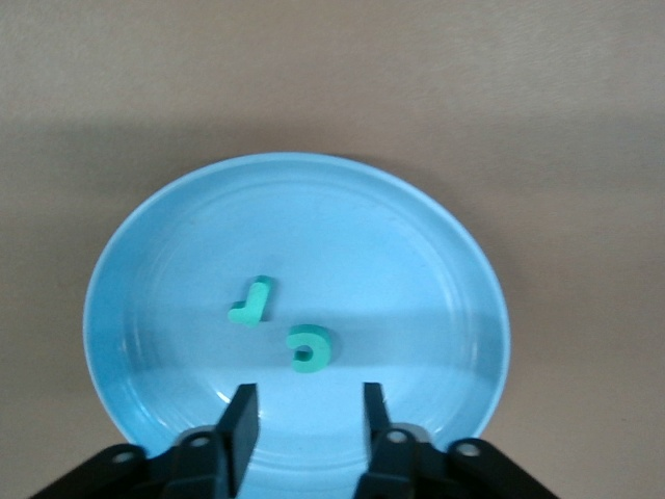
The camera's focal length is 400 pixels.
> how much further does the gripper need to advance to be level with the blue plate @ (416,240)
about 1.0 inches
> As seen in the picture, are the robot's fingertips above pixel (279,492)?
yes
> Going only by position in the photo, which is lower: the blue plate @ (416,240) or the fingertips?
the fingertips
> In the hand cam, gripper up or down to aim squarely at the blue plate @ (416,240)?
up
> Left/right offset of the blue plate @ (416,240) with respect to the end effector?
right: 1.9 inches
